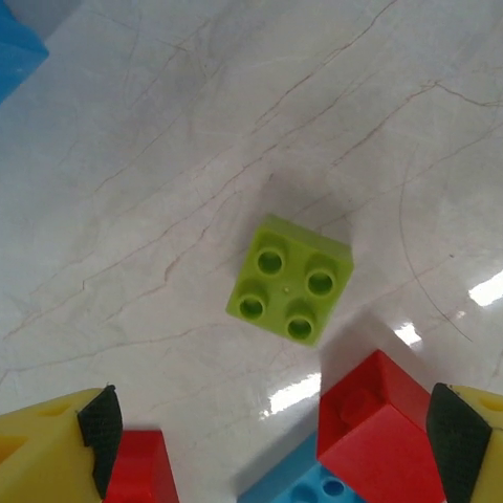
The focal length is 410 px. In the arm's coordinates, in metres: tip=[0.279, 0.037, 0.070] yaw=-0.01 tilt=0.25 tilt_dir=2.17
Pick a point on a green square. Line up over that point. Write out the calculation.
Green square: at (290, 280)
Going straight down, the gripper lands at: (289, 335)
Gap right in the image: about 0.000 m
Gap up in the image: about 0.018 m
Image right, in the arm's axes = (cos(yaw), sin(yaw)) = (cos(-0.01), sin(-0.01)) = (1.000, -0.010)
Image up, in the arm's axes = (-sin(yaw), cos(yaw)) = (0.010, 1.000)
Move = gap right * image right + gap up * image up = 0.000 * (1.000, -0.010) + 0.018 * (0.010, 1.000) = (0.000, 0.018) m
Target = tip + move = (0.279, 0.037) + (0.000, 0.018) = (0.279, 0.055) m
Distance to move = sqrt(0.000^2 + 0.018^2) = 0.018 m
Lined up already (within 0.02 m)? 0.018 < 0.02, so yes
